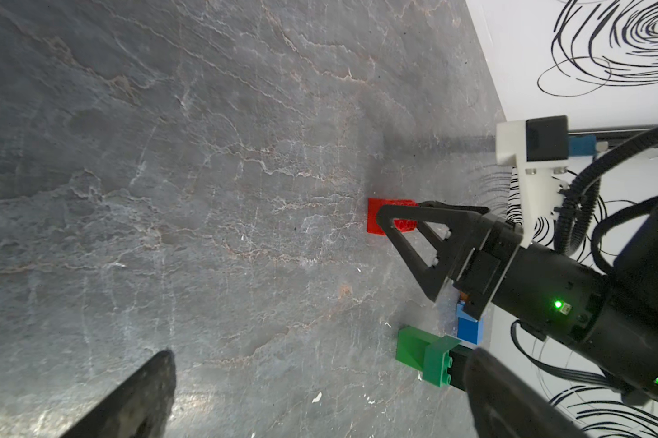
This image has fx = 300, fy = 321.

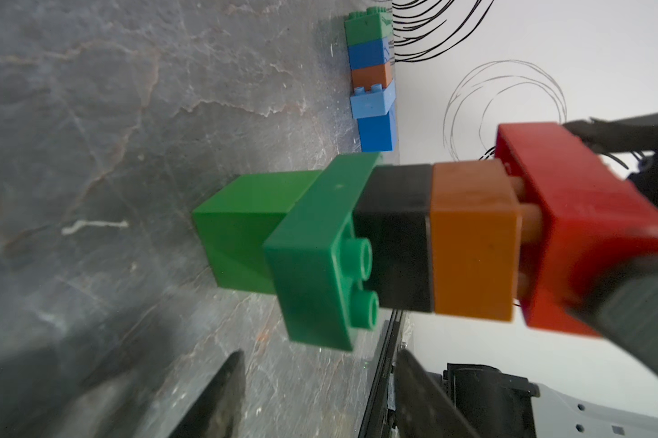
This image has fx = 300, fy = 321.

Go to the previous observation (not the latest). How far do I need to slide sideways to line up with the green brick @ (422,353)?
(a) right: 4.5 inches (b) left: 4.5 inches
a
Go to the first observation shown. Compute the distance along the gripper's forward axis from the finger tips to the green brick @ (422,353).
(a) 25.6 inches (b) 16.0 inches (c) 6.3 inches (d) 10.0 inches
c
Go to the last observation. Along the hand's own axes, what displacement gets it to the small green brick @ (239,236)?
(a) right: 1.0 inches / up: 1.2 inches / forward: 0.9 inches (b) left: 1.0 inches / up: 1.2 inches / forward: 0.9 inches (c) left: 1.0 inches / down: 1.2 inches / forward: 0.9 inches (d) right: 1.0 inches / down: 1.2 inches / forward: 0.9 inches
b
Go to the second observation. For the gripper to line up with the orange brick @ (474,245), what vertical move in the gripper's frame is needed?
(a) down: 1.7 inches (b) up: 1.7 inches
b
